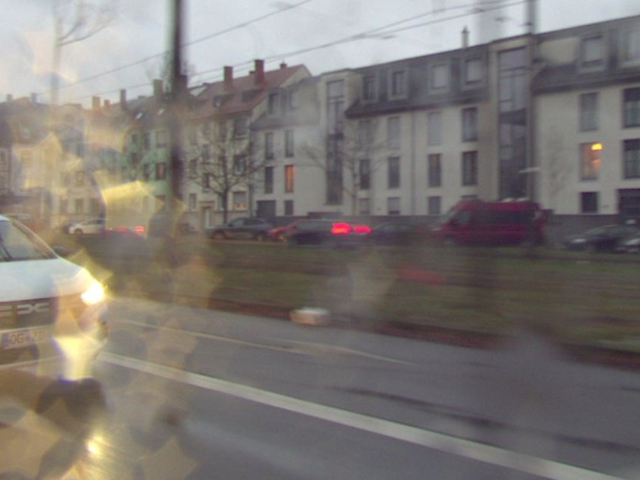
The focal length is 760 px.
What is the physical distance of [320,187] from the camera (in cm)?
5937

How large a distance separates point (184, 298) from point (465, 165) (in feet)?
128

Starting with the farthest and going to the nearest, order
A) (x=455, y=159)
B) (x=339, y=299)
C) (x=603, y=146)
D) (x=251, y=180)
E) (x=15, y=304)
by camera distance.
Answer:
(x=251, y=180), (x=455, y=159), (x=603, y=146), (x=339, y=299), (x=15, y=304)

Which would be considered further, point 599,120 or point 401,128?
point 401,128

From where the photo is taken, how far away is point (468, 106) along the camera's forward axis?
4850 centimetres

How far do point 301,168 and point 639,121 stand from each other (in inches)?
1111

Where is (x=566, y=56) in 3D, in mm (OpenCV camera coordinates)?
(15212, -10944, 44747)

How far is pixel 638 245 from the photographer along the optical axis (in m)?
29.0

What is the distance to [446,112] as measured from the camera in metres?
50.0

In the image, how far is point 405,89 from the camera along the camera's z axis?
5333 cm

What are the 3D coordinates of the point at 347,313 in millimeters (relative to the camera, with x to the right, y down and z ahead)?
(377, 916, 9840)

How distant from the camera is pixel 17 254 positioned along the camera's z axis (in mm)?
8508

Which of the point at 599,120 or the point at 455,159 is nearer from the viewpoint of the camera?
the point at 599,120

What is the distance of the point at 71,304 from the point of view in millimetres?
7414

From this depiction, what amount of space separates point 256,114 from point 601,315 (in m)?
58.6

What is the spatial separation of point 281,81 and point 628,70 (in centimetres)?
3582

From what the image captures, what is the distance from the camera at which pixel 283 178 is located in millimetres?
62725

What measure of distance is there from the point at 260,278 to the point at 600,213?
30.7m

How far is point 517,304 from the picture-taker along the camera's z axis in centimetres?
1046

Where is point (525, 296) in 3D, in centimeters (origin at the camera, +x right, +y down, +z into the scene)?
(332, 88, 1194)

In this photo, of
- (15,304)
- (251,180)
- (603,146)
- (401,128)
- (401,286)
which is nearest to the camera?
(15,304)

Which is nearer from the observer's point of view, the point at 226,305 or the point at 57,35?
the point at 226,305

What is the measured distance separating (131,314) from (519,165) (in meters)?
38.1
